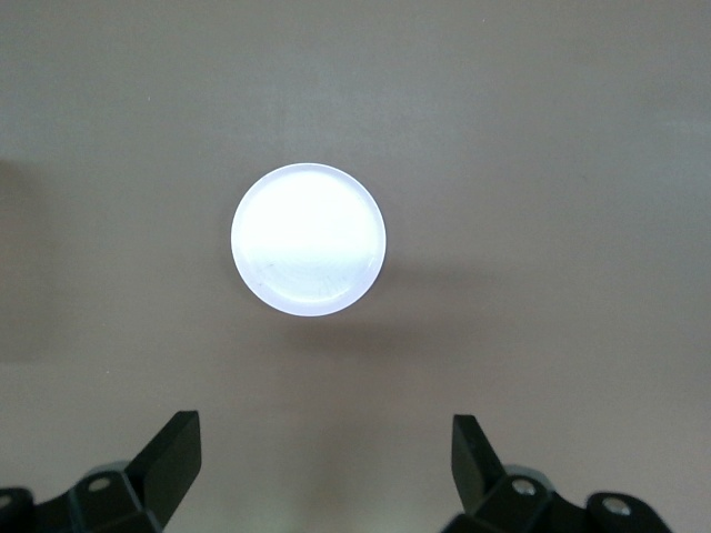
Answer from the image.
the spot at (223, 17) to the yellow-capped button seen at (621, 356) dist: can't see any yellow-capped button
measured depth of the spot at (286, 425): 57.6 centimeters
range the spot at (472, 29) to the spot at (130, 458): 69.8 centimeters
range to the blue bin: not found
